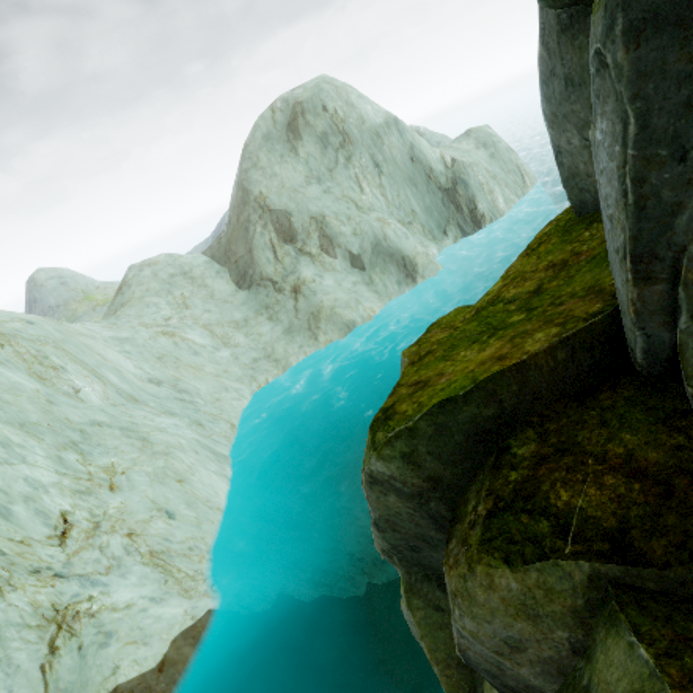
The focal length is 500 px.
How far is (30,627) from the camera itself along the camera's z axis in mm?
12494

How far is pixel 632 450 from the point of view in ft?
13.1

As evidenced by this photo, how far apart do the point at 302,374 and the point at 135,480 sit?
12.6 m

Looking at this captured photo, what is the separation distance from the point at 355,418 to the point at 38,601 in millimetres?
16756

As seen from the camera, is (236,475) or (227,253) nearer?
(236,475)

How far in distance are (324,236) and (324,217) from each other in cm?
133

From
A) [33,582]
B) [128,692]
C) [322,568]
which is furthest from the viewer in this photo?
[322,568]

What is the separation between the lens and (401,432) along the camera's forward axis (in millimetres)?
5348

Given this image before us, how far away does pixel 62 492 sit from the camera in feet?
51.2

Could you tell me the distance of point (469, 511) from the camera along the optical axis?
4.81 metres

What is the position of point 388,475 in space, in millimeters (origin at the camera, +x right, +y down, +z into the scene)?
(488, 1456, 5502)

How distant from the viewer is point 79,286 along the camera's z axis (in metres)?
55.9

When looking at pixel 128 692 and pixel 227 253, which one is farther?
pixel 227 253

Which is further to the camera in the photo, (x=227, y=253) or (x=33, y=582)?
(x=227, y=253)

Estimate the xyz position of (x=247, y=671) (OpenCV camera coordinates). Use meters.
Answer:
(-2.59, 8.58, 12.80)

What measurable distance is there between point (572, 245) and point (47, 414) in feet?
55.8

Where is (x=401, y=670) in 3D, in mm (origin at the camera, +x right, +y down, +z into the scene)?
(1691, 9993, 14454)

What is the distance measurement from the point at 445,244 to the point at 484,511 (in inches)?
1386

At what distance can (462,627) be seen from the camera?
426cm

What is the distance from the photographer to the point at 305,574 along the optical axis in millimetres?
16762

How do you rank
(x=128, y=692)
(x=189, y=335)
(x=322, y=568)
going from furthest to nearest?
(x=189, y=335)
(x=322, y=568)
(x=128, y=692)

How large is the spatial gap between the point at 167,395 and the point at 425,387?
20264mm

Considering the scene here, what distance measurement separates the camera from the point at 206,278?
34.1m
